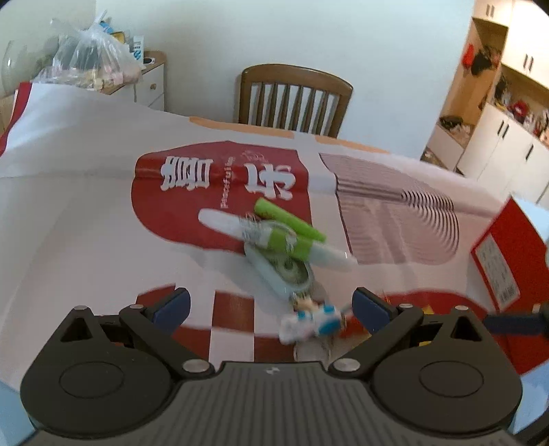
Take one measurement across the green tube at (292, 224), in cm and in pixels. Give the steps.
True size ≈ 8.1 cm
Endpoints: (255, 204), (324, 241)
Apparent size = sqrt((324 - 255)^2 + (241 - 204)^2) = 78 px
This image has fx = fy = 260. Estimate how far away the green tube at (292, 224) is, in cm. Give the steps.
Depth = focal length * true size / apparent size = 260 * 8.1 / 78 = 27.0 cm
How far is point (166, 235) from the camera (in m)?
0.234
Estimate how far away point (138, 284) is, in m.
0.193
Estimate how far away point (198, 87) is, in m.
0.925
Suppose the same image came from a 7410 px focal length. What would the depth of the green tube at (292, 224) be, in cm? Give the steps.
Depth = focal length * true size / apparent size = 7410 * 8.1 / 78 = 769.5 cm
